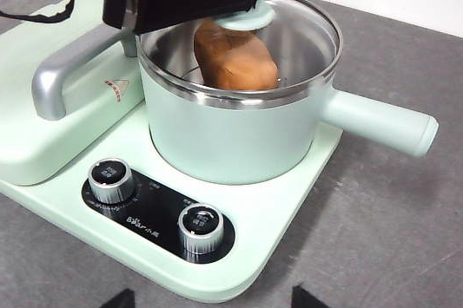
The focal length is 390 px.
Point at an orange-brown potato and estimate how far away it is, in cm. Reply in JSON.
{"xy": [234, 56], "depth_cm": 30.4}
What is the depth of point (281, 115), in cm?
27.7
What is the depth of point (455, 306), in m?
0.33
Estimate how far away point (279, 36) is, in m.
0.35
